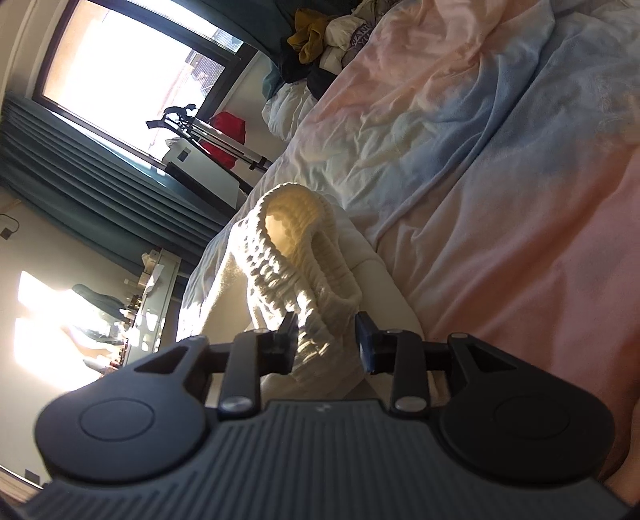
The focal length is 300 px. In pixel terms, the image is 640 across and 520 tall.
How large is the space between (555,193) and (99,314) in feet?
6.98

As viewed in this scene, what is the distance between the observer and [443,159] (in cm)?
25.4

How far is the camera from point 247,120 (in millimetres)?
1521

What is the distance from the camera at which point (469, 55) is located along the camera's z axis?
0.27 m

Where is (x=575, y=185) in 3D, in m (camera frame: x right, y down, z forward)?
(0.164, -0.042, 0.141)

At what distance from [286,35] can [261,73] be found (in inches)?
11.85

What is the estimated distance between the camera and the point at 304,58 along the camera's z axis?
1.01 m

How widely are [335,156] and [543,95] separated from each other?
0.31 m

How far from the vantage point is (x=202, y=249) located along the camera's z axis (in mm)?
1946

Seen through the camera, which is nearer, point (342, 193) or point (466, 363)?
point (466, 363)

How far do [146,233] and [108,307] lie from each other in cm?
58.2

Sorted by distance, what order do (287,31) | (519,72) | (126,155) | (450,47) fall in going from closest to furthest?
1. (519,72)
2. (450,47)
3. (287,31)
4. (126,155)

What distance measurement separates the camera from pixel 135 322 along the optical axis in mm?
1333

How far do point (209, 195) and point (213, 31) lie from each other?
1.10 metres

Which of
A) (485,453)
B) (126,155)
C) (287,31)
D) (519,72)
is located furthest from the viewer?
(126,155)

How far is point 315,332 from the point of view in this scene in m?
0.13

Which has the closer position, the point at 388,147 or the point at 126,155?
the point at 388,147

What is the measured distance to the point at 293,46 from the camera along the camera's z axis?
105.4cm

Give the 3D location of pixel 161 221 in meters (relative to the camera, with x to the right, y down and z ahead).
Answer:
(-1.091, -0.187, 1.757)

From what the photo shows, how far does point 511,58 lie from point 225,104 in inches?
62.30

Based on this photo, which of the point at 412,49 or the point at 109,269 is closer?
the point at 412,49

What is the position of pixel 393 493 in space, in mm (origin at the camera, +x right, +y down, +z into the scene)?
(11, 38, 34)

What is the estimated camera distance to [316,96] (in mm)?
1002
